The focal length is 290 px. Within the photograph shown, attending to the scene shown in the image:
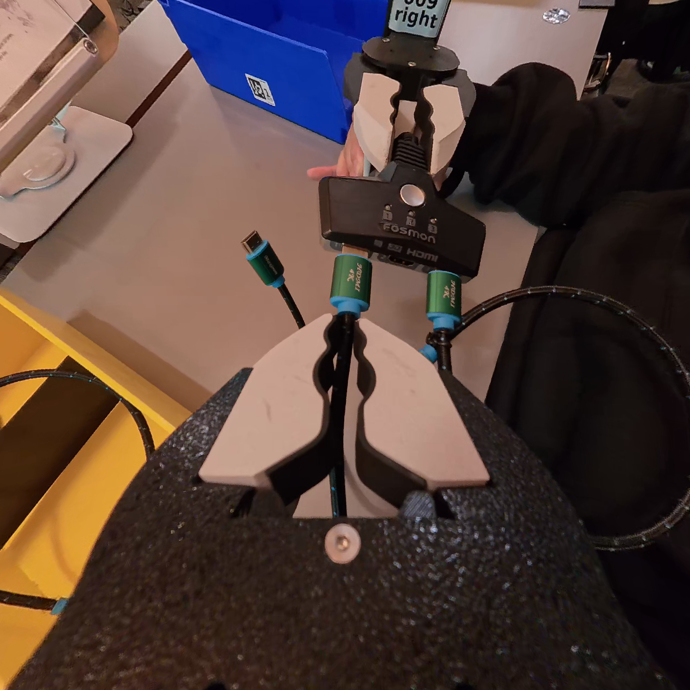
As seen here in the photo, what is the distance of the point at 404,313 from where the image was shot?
0.990ft

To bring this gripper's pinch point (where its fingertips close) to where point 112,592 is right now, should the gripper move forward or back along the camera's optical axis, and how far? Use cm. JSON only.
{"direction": "back", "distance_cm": 9.7}

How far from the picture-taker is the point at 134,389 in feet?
0.693

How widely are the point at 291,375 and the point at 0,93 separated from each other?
0.459 meters

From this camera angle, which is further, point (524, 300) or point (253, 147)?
point (253, 147)

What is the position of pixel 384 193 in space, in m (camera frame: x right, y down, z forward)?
(0.021, -0.081, 0.155)

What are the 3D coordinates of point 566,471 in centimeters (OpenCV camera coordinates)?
(16.1, 9.2, 21.1)

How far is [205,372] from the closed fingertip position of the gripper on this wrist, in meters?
0.219

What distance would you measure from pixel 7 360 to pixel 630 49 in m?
1.452

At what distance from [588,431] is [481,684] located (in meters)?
0.228

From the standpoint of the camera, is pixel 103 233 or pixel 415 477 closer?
pixel 415 477

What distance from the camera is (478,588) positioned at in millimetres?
44

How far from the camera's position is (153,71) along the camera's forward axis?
47.5 centimetres

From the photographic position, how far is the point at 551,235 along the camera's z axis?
30.5 cm

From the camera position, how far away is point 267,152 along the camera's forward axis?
15.44 inches

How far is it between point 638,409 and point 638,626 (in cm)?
14.4

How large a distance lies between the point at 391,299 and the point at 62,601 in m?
0.373

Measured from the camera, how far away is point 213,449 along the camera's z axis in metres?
0.068

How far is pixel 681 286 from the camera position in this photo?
0.709 ft

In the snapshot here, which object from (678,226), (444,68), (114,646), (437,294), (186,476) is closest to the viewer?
(114,646)

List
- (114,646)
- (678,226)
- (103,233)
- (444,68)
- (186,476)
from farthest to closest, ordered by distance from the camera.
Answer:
(103,233) → (678,226) → (444,68) → (186,476) → (114,646)

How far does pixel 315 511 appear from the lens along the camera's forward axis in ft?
0.825

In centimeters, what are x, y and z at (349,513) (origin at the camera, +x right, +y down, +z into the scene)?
(0.4, 14.5, 24.9)

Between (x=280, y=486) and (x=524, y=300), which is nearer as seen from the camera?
(x=280, y=486)

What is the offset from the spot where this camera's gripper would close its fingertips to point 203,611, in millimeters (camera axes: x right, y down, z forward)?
(-20, 49, -101)

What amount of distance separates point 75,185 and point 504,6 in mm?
682

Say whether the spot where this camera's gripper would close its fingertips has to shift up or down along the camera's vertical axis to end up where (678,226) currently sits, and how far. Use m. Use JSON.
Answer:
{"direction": "up", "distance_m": 0.084}
